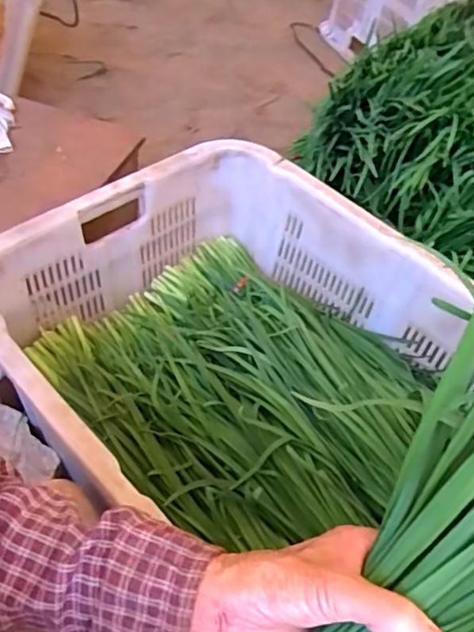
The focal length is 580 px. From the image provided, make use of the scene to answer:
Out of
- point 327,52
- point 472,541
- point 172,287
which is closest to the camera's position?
point 472,541

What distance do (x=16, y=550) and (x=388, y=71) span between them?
36.82 inches

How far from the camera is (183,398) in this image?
26.05 inches

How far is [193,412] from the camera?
66.3cm

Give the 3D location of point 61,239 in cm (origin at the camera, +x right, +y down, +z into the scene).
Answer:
(-21.6, -9.4, 70.9)

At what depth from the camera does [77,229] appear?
71.9 cm

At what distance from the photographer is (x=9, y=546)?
1.120 ft

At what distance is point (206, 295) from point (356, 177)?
14.23 inches

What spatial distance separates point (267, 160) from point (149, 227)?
0.189 m

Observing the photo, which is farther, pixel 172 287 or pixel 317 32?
pixel 317 32

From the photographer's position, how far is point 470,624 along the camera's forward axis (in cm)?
26.6

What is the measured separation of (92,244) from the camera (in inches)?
29.71

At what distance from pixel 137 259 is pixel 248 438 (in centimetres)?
32.0

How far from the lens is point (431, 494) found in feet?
0.954

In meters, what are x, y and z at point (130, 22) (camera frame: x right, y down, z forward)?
(-0.317, -0.865, 1.739)

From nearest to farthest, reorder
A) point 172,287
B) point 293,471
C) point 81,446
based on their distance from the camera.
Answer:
point 81,446 → point 293,471 → point 172,287

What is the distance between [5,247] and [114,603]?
45.6 cm

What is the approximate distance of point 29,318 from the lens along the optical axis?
2.417ft

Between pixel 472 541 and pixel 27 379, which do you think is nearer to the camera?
pixel 472 541

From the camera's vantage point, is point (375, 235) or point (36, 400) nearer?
point (36, 400)

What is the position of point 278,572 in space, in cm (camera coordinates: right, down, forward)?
(2.1, 13.3, 29.7)

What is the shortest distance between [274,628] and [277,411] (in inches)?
14.97

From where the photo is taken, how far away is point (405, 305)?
0.759m
